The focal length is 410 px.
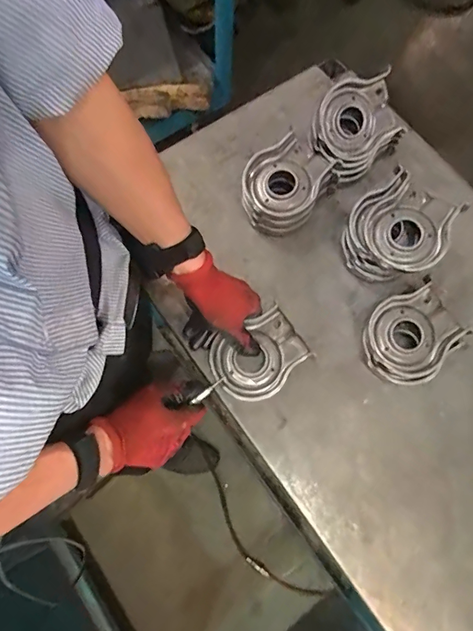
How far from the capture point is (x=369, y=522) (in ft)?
1.618

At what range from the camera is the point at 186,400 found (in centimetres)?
50.7

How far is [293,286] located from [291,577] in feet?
3.044

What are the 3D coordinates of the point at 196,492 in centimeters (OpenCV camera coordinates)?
(-11.7, 51.5, 120.6)

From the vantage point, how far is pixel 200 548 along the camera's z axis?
45.21 inches

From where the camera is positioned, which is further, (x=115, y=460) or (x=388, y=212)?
(x=388, y=212)

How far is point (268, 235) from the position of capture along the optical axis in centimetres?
60.9

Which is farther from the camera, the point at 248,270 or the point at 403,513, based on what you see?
the point at 248,270

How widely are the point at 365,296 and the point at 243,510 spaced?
0.830 meters

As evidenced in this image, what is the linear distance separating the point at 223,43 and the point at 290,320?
1.146 m

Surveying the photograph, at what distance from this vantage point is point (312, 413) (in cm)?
52.4

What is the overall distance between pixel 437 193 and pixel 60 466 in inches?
27.95

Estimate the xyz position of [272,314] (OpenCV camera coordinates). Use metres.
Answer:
(0.048, -0.001, 0.550)

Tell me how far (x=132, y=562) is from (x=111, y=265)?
3.359 feet

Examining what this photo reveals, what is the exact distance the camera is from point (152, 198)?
0.376 m

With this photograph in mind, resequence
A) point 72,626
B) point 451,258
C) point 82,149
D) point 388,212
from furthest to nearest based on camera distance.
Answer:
1. point 72,626
2. point 451,258
3. point 388,212
4. point 82,149

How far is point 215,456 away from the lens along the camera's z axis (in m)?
1.205

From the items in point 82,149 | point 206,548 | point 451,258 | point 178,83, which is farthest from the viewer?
point 178,83

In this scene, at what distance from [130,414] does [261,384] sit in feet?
0.549

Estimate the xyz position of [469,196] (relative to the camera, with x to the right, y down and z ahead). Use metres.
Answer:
(0.374, -0.191, 0.663)

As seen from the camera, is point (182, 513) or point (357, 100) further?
point (182, 513)

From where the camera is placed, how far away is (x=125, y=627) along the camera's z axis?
1.033 m

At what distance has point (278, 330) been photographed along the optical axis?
55.9 cm
